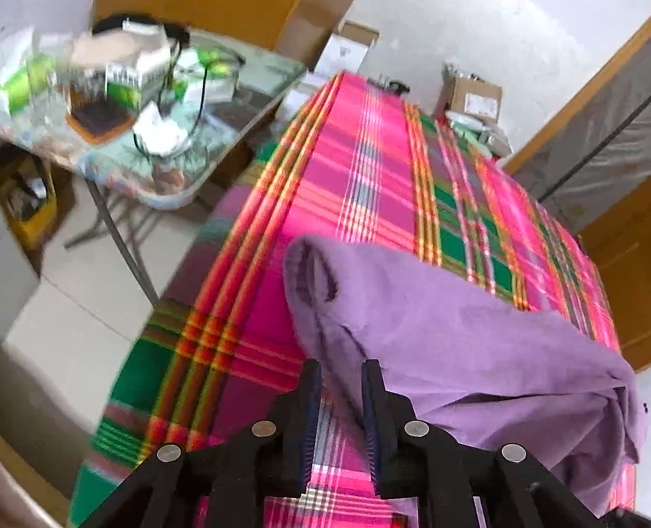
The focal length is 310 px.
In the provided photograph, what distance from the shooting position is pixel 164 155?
368 mm

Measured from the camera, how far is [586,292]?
44.9cm

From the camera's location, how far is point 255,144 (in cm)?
100.7

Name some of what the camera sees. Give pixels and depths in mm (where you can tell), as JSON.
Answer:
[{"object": "purple fleece garment", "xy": [474, 344], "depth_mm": 208}, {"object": "folding table", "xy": [255, 106], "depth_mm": 511}, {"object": "yellow bin", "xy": [32, 202]}]

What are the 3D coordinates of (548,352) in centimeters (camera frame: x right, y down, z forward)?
(19.7, 7.6, 21.9)

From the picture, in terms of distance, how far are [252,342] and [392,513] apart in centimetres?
13.2

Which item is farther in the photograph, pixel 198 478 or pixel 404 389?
pixel 404 389

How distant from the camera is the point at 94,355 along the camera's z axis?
0.647 meters

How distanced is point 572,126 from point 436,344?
5.660 feet

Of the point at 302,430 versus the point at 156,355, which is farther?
the point at 156,355

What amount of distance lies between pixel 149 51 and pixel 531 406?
2.143ft

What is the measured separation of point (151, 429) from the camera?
0.119m

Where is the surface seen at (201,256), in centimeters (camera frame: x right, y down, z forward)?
(-7.6, -0.6, 18.1)

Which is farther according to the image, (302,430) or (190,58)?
(190,58)

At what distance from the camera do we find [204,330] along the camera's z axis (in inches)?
6.23

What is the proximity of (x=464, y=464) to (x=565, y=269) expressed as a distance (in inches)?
21.50

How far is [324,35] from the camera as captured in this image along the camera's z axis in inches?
38.52

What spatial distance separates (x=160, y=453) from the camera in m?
0.061
